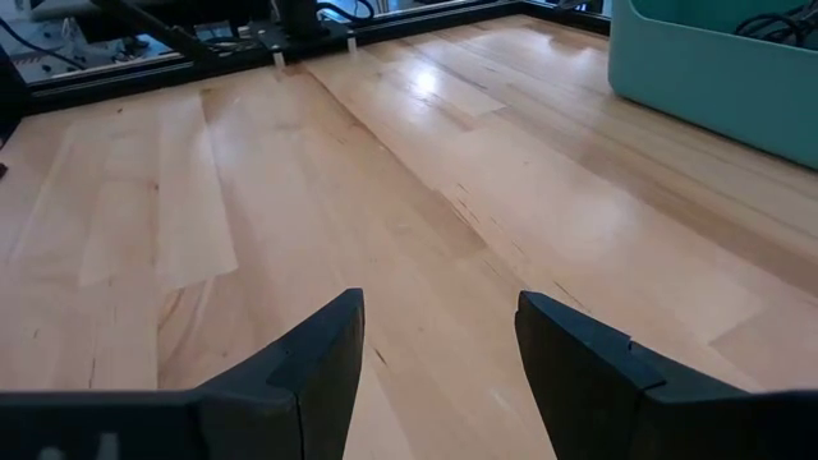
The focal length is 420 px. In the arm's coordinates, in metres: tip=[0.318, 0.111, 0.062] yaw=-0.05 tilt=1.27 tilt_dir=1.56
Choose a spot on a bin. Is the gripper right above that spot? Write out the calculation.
Bin: pixel (716, 64)
Spot straight below the gripper: (455, 449)
Gap right in the image ≈ 0.216 m
Gap up in the image ≈ 0.243 m
Image right, in the arm's axes = (cos(yaw), sin(yaw)) = (cos(-0.05), sin(-0.05)) = (0.999, -0.050)
Image up, in the arm's axes = (-sin(yaw), cos(yaw)) = (0.050, 0.999)
Move = gap right × image right + gap up × image up = 0.216 × (0.999, -0.050) + 0.243 × (0.050, 0.999) = (0.228, 0.232) m
Goal = tip + move = (0.318, 0.111) + (0.228, 0.232) = (0.546, 0.343) m
Length of the move = √(0.228² + 0.232²) = 0.325 m
Lined up (within 0.02 m)? 0.325 ≥ 0.02, so no
